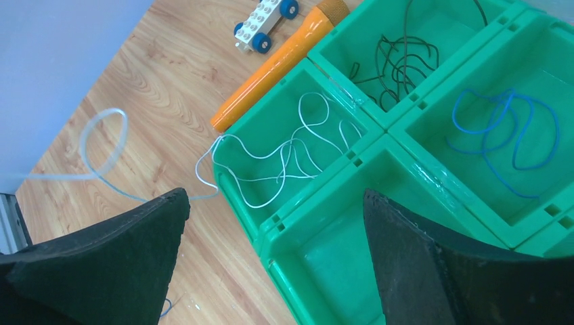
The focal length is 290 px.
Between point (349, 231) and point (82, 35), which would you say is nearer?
point (349, 231)

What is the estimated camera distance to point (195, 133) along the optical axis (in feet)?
1.483

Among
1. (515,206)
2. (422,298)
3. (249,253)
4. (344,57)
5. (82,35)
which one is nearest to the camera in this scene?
(422,298)

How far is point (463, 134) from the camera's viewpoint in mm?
290

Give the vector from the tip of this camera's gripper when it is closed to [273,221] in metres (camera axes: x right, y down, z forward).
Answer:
(-0.004, 0.038, 0.119)

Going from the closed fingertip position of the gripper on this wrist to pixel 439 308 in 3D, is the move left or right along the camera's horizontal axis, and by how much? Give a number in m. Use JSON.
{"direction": "right", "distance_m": 0.045}

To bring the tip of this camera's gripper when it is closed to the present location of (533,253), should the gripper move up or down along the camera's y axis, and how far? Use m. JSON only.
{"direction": "down", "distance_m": 0.041}

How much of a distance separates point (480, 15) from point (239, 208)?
0.318 m

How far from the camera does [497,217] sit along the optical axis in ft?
0.645

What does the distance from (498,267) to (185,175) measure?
42.7 centimetres

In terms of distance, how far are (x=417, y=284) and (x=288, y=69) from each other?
0.339 m

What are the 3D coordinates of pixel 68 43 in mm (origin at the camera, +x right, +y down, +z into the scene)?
(-438, -237, 582)

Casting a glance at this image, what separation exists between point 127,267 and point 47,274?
3.2 centimetres

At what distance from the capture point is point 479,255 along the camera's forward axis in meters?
0.063

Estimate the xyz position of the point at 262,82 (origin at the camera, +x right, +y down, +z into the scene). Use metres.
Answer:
(-0.028, -0.104, 0.385)

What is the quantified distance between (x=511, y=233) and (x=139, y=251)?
0.726 ft

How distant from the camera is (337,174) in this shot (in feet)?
0.832

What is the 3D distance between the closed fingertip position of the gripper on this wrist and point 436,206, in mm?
147

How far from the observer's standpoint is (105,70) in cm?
61.8

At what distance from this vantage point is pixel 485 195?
26.8 centimetres

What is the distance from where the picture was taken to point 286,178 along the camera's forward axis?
0.355 m

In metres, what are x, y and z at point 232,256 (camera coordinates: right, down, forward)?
(-0.065, 0.120, 0.365)

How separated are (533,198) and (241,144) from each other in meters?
0.284

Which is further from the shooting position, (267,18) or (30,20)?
(30,20)

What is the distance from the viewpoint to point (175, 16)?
564 mm

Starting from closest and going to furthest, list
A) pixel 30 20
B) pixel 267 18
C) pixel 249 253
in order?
pixel 249 253 < pixel 267 18 < pixel 30 20

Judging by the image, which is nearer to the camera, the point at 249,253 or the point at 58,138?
the point at 249,253
